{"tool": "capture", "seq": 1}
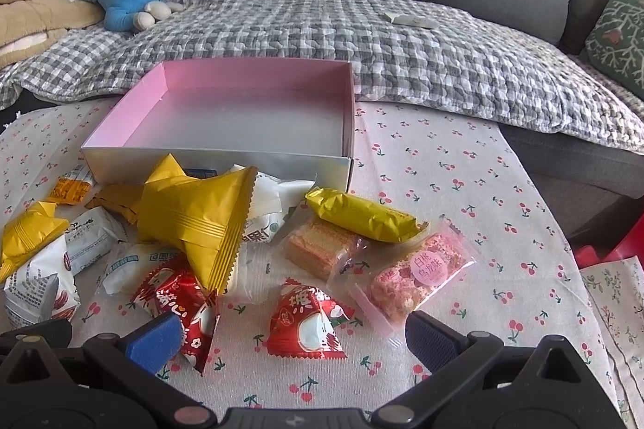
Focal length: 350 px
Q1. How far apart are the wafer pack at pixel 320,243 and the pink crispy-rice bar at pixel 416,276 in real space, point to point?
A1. 68 millimetres

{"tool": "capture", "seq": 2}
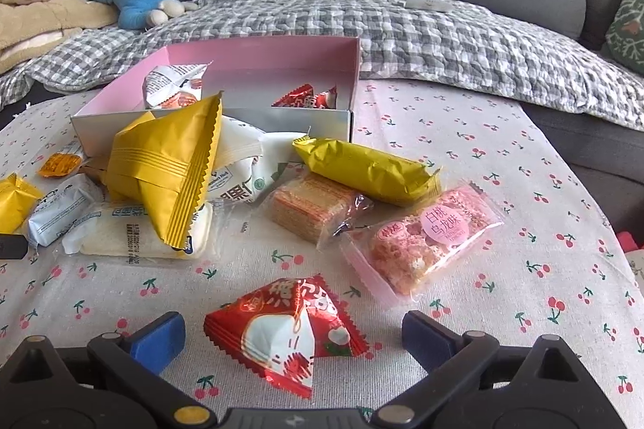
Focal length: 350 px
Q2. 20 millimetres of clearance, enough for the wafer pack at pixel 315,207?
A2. No

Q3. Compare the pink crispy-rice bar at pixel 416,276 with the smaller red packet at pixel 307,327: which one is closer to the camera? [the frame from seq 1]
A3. The smaller red packet

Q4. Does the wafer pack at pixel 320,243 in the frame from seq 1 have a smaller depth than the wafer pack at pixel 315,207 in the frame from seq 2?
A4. No

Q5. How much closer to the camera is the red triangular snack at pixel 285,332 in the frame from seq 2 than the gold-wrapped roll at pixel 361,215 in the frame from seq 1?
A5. 110 millimetres

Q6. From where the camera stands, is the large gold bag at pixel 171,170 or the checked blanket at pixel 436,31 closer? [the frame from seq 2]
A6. The large gold bag

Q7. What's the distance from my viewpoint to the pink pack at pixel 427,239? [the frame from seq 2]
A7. 162 millimetres

